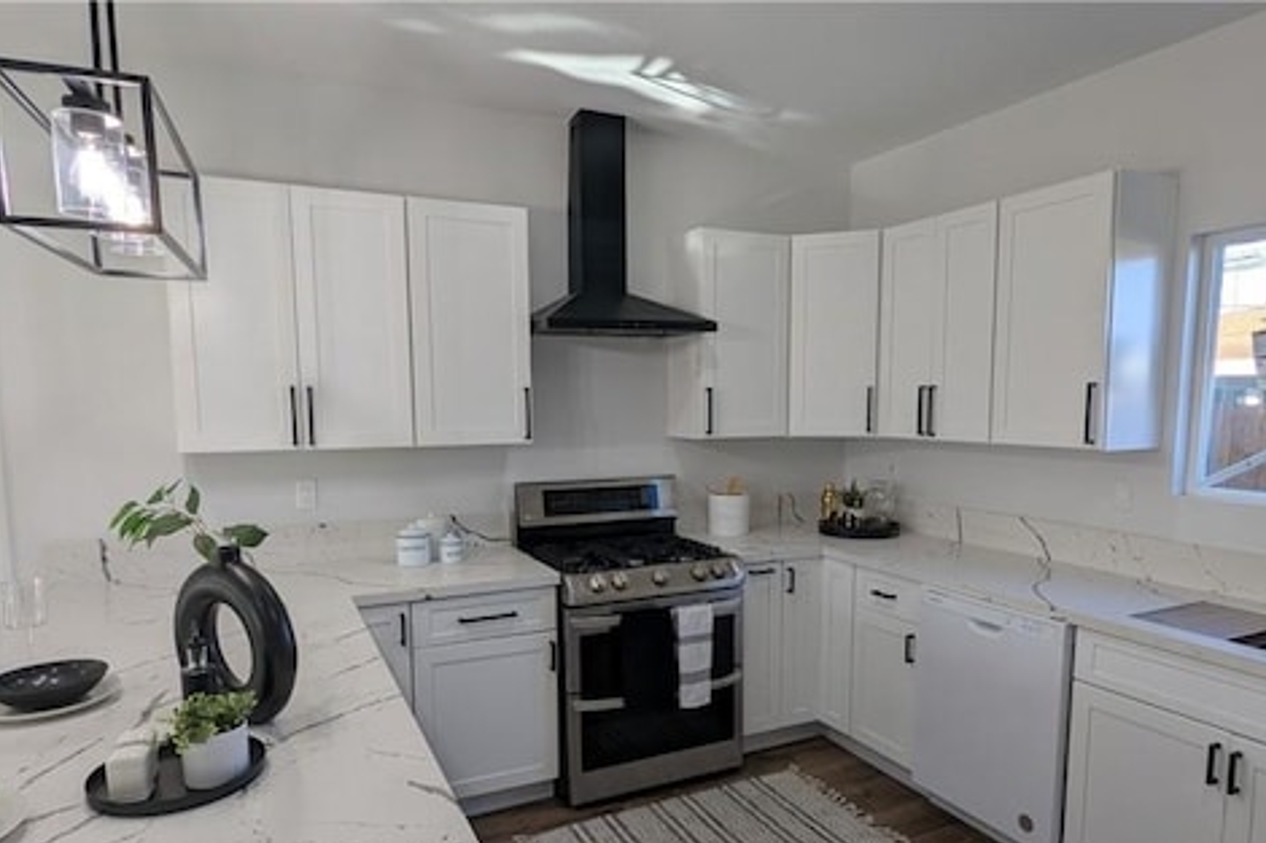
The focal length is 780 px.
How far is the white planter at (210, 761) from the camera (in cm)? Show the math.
Opposite edges: (182, 773), (250, 749)
Real size ≈ 12.0 cm
Size in the image = √((250 − 182)² + (773 − 749)²) = 72 px
Depth = focal length × real size / size in the image = 780 × 12.0 / 72 = 130.0 cm
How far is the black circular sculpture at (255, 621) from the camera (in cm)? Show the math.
Opposite edges: (250, 563), (251, 723)
Real size ≈ 30.8 cm
Size in the image = √((251 − 250)² + (723 − 563)²) = 160 px
Depth = focal length × real size / size in the image = 780 × 30.8 / 160 = 150.2 cm
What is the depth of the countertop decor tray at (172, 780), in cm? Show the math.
Opposite edges: (85, 795), (267, 760)
Real size ≈ 30.1 cm
Size in the image = √((267 − 85)² + (795 − 760)²) = 185 px
Depth = focal length × real size / size in the image = 780 × 30.1 / 185 = 126.9 cm
